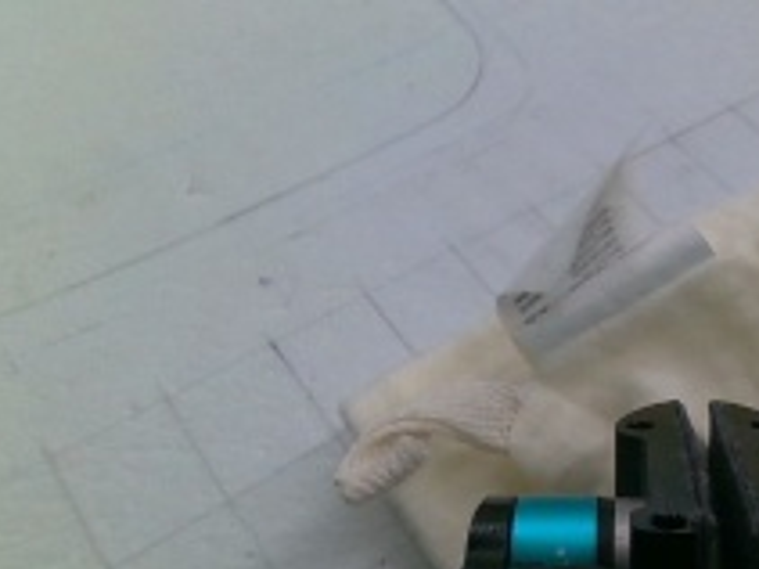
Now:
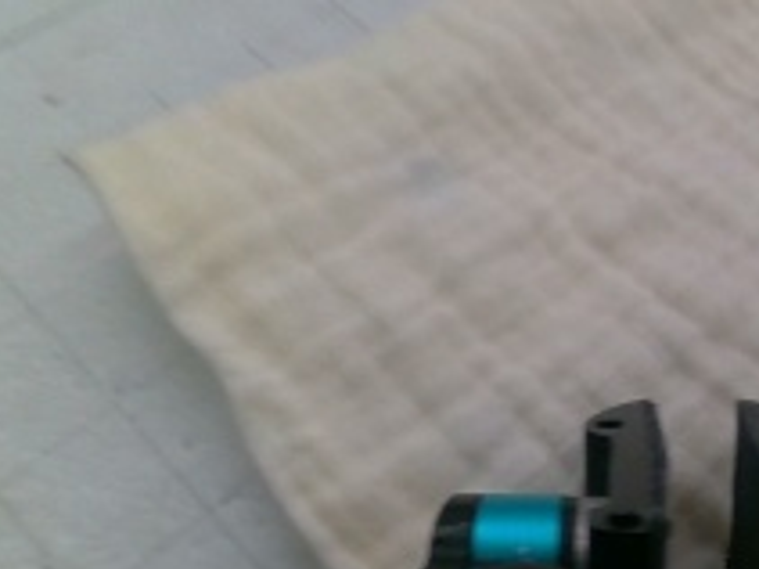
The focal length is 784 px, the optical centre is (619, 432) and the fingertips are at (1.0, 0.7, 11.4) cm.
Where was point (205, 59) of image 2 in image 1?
[409, 255]
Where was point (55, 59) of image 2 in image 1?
[271, 237]
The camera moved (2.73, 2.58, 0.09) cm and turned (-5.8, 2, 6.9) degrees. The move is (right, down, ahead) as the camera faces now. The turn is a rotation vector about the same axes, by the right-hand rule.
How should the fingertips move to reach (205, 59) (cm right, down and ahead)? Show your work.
Same point in image 1: (409, 255)
Lens distortion: small
Corrected for the turn = (409, 255) rotated by (5.8, -2, -6.9) degrees = (348, 197)
Parallax in x = 348 - 205 = 143 px
Pixels from centre = 348 - 619 = -271 px
Depth = (focal length × move right - pixels from centre × move ahead) / parallax = (784 × 2.73 - (-271) × 0.09) / 143 = (2140.32 - (-24.39)) / 143 = 2164.71 / 143 = 15.1 cm
Right of the camera ≈ -8.1 cm
Down from the camera ≈ -7.3 cm
Offset = (right, down, depth) - fingertips = (-8.1, -7.3, 15.1) - (1.0, 0.7, 11.4) = (-9.1, -8.0, 3.7) cm
Would closing now pinch that exact spot? no
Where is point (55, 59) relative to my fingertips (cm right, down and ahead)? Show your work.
Same point in image 1: (271, 237)
Lens distortion: small
Corrected for the turn = (271, 237) rotated by (5.8, -2, -6.9) degrees = (200, 194)
Parallax in x = 200 - 55 = 145 px
Pixels from centre = 200 - 619 = -419 px
Depth = (focal length × move right - pixels from centre × move ahead) / parallax = (784 × 2.73 - (-419) × 0.09) / 145 = (2140.32 - (-37.71)) / 145 = 2178.03 / 145 = 15.0 cm
Right of the camera = (x - centre x) × depth / focal length = (55 - 619) × 15.0 / 784 = -10.8 cm
Down from the camera = (y - centre y) × depth / focal length = (59 - 432) × 15.0 / 784 = -7.1 cm
Offset = (right, down, depth) - fingertips = (-10.8, -7.1, 15.0) - (1.0, 0.7, 11.4) = (-11.8, -7.8, 3.6) cm
Would closing now pinch that exact spot? no
